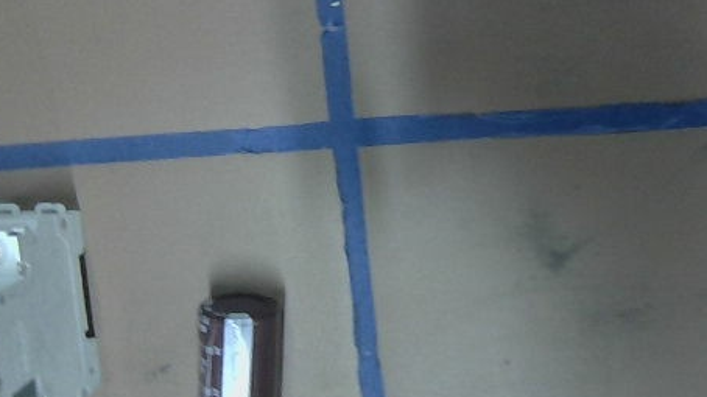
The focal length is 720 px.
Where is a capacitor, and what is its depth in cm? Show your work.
Position in the image: (240, 327)
Edge pixels: (200, 370), (281, 370)
Size in pixels = 281 - 200 = 81 px
True size ~ 3.0 cm
Distance from the camera = focal length * true size / size in pixels = 720 * 3.0 / 81 = 26.7 cm
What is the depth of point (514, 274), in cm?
29.0
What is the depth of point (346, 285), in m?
0.29
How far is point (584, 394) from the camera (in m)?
0.30
